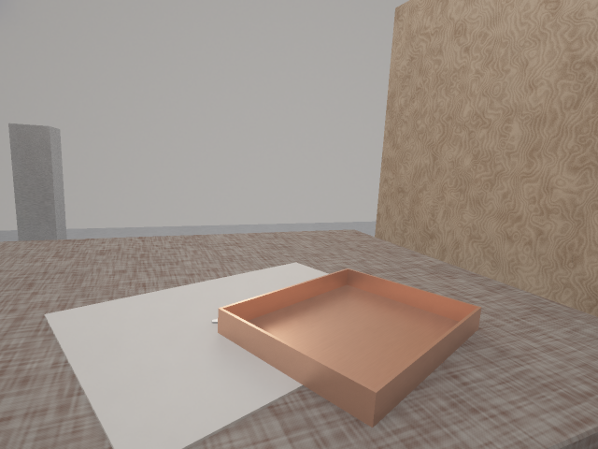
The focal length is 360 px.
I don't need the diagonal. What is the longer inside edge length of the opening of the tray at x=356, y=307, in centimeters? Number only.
21.0
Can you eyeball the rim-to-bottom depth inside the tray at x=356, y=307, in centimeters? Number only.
2.3
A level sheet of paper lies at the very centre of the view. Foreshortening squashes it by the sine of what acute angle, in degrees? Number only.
10
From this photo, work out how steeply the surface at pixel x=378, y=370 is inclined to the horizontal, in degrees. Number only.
0
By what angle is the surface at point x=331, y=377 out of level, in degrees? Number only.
90
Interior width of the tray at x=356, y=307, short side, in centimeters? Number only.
17.1
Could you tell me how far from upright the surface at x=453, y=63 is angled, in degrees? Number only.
0
